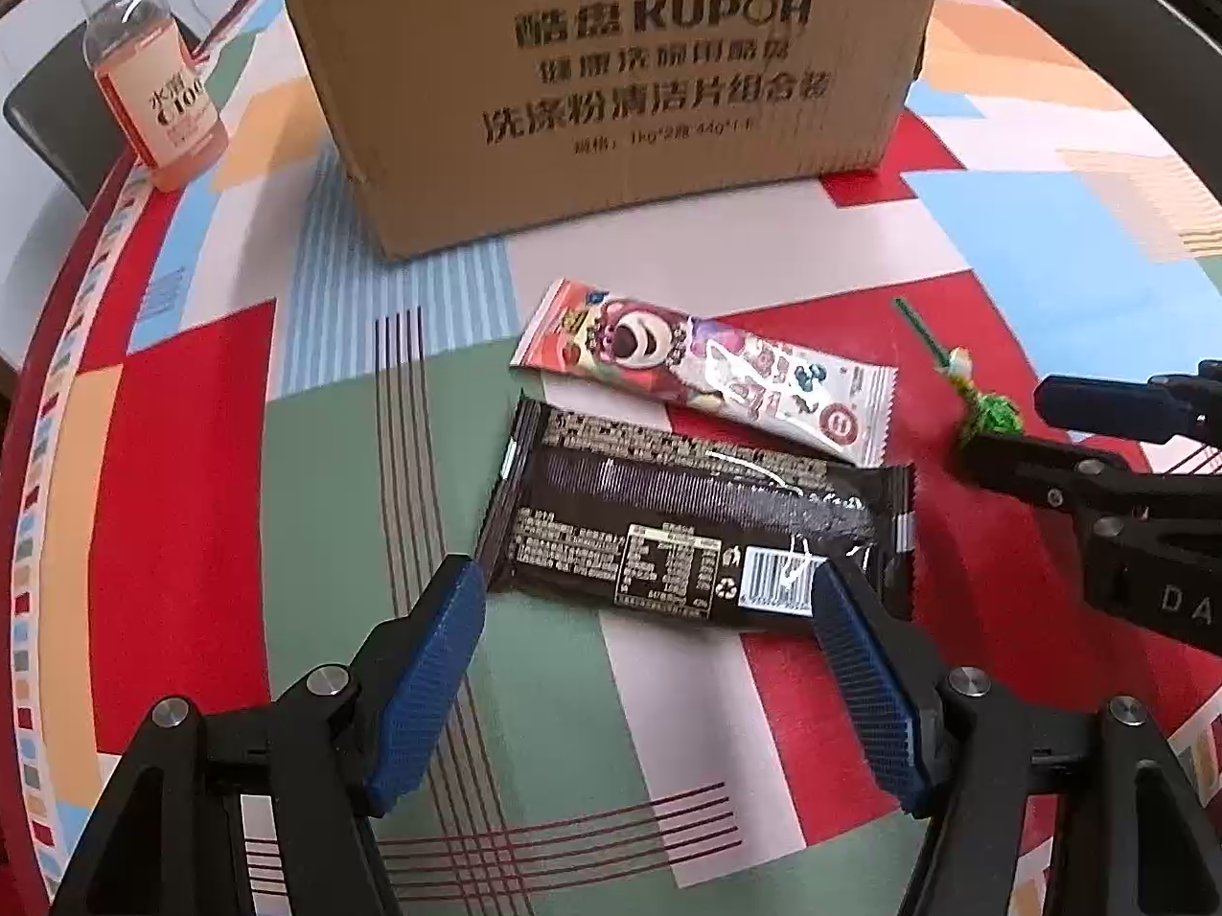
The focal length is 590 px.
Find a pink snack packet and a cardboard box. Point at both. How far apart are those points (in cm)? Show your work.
Pink snack packet: at (833, 404), depth ≈ 18.6 cm
Cardboard box: at (545, 28), depth ≈ 15.4 cm
Offset in the image plane ≈ 15.0 cm
Depth offset = 18.6 - 15.4 = 3.2 cm
Total distance = sqrt(offset in the image plane^2 + depth offset^2) = sqrt(15.0^2 + 3.2^2) = 15.3 cm
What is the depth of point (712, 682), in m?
0.15
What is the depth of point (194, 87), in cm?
24.1
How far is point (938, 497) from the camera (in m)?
0.18
